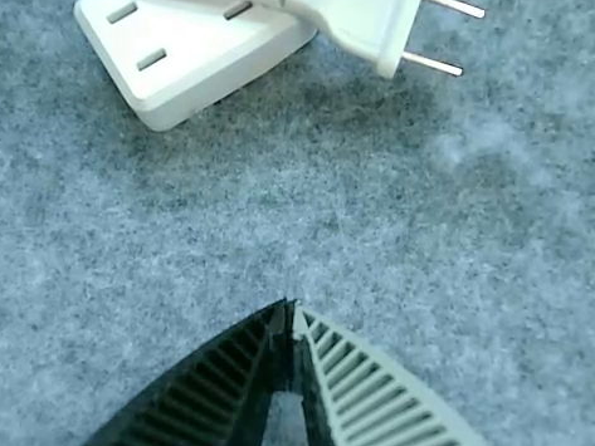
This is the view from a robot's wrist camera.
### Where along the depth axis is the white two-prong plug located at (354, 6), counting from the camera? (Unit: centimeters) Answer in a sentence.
In camera coordinates, the white two-prong plug located at (354, 6) has a depth of 12.2 centimeters.

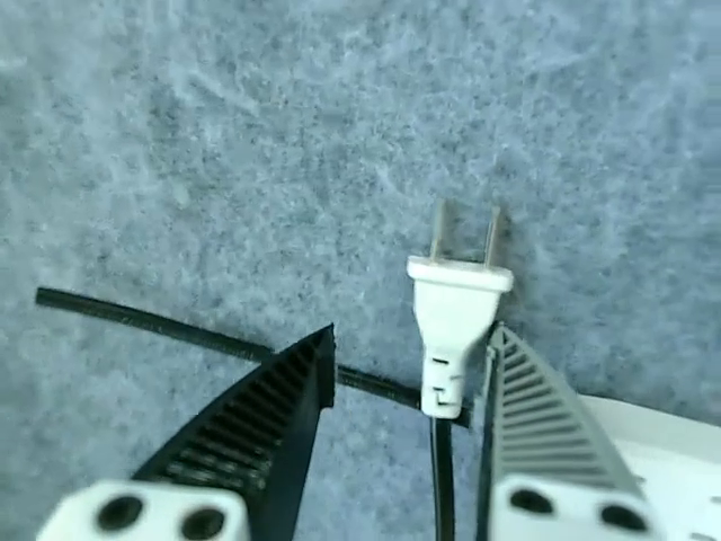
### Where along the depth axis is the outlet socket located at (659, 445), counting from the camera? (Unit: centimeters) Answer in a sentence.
In camera coordinates, the outlet socket located at (659, 445) has a depth of 13.6 centimeters.

